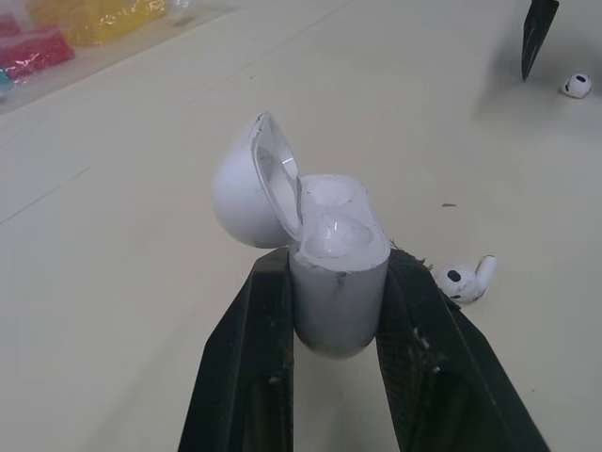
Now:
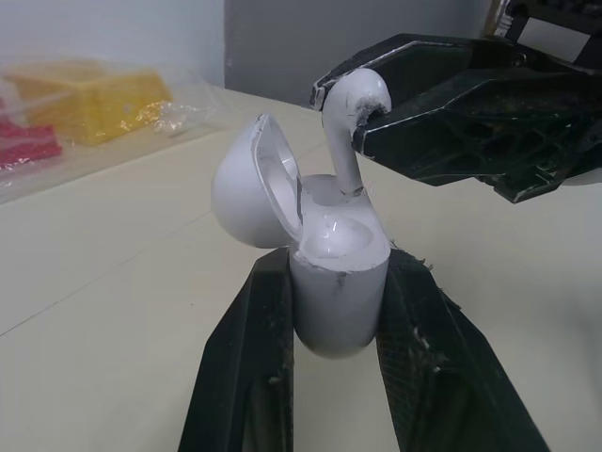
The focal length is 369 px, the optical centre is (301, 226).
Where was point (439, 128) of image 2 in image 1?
moved
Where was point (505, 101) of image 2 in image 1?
moved
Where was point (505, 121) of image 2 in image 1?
moved
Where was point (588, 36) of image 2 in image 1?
out of view
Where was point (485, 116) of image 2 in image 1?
moved
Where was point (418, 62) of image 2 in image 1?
out of view
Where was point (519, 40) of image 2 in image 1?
out of view
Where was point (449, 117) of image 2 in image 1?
moved
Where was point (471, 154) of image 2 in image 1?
moved
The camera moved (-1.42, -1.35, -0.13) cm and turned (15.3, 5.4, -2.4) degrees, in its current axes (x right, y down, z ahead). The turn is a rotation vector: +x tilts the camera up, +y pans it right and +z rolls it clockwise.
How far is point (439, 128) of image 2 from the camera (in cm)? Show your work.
Same point in image 1: it moved, so can't triangulate
Estimated depth ≈ 7.7 cm
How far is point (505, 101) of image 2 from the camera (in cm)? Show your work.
Same point in image 1: it moved, so can't triangulate
Estimated depth ≈ 8.1 cm
